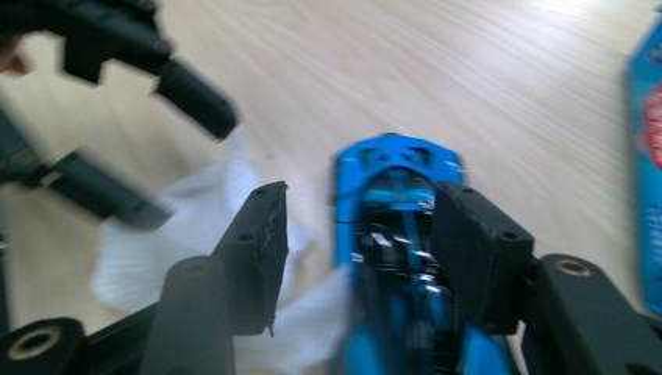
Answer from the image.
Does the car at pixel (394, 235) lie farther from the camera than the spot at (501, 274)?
yep
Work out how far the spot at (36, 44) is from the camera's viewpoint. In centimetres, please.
The camera is 32.2 centimetres from the spot at (36, 44).
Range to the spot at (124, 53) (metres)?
Roughly 0.150 metres.
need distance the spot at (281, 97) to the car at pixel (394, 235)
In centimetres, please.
About 15.0 centimetres.
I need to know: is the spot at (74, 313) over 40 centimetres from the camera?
nope
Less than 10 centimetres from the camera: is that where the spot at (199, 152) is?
nope
